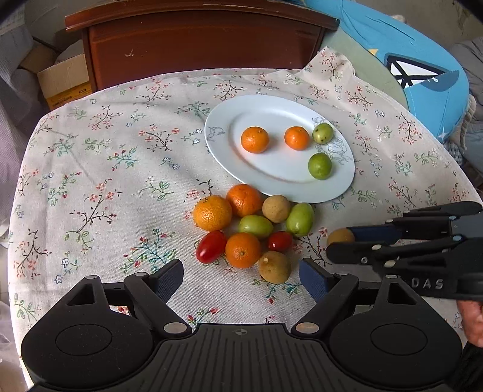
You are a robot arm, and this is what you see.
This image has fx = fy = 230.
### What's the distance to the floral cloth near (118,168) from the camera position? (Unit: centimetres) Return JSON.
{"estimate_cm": 22.6}

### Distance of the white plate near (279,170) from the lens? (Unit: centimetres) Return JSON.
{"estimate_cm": 25.5}

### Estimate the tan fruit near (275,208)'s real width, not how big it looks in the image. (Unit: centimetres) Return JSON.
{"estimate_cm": 2.6}

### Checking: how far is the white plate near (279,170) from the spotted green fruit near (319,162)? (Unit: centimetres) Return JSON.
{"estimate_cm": 4.7}

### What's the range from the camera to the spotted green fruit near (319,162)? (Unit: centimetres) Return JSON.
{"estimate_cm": 24.0}

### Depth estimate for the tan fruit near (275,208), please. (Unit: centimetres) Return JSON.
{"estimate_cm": 20.1}

